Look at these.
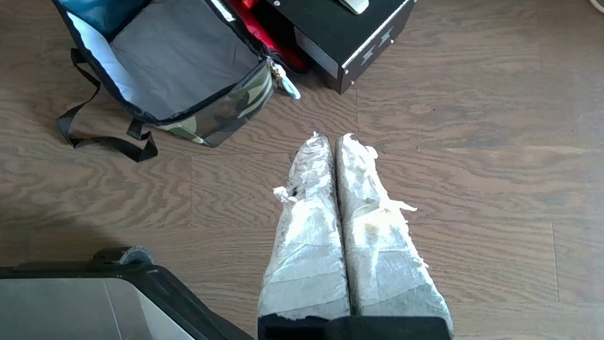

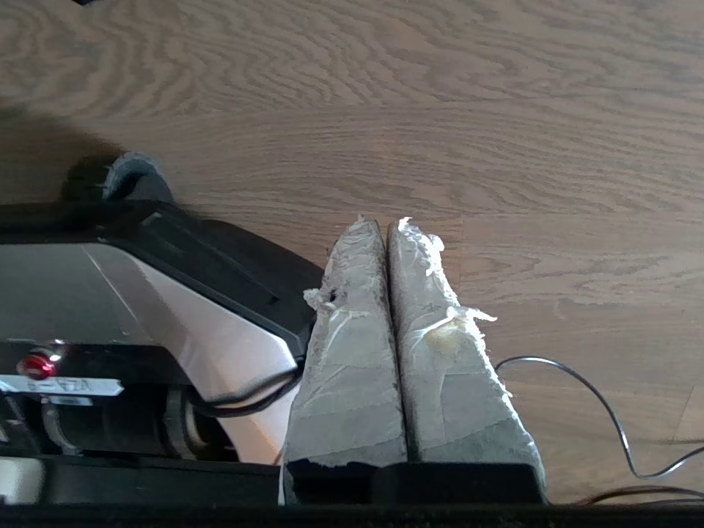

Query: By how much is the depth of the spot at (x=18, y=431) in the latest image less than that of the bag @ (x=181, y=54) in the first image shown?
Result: 141mm
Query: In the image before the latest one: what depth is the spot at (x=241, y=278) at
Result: 607mm
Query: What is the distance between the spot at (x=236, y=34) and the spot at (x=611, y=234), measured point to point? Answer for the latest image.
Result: 469mm
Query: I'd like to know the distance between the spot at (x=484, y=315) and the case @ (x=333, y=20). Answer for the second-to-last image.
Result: 522mm
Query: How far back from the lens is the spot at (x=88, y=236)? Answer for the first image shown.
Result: 633mm
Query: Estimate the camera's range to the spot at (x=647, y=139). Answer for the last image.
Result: 490mm
